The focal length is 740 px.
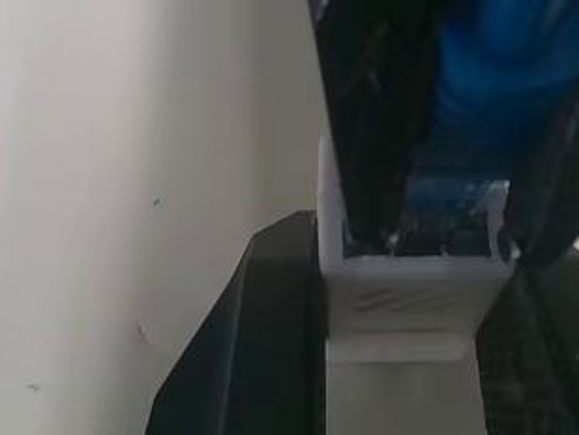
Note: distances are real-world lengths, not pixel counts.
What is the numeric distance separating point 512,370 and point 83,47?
93 millimetres

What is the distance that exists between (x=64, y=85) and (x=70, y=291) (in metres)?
0.04

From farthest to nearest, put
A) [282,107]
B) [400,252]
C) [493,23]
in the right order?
[282,107]
[400,252]
[493,23]

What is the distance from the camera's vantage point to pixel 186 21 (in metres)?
0.13

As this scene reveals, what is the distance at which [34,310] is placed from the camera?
12.2 cm

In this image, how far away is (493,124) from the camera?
0.06 m

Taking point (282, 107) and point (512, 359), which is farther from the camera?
point (282, 107)

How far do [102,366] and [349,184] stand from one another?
0.07 m

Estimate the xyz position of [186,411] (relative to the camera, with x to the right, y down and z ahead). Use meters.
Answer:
(-0.009, 0.016, 0.065)

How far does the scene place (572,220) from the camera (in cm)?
6.0

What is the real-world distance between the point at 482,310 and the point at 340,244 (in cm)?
1.9

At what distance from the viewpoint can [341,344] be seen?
9.4cm

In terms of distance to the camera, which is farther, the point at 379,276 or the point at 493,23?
the point at 379,276

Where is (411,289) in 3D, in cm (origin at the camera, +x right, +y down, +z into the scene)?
(1.3, 0.8, 7.9)

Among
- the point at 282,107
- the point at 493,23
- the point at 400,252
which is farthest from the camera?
the point at 282,107

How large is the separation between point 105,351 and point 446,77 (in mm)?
82

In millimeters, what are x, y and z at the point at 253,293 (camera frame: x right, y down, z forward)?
(-3, 7, 74)

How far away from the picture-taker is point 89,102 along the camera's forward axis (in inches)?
5.06

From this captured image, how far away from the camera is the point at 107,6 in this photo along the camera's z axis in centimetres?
13.2

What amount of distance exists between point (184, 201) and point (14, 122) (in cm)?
3.3

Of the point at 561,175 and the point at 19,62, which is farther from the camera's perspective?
the point at 19,62

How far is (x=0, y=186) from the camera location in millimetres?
126

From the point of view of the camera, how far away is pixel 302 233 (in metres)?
0.08
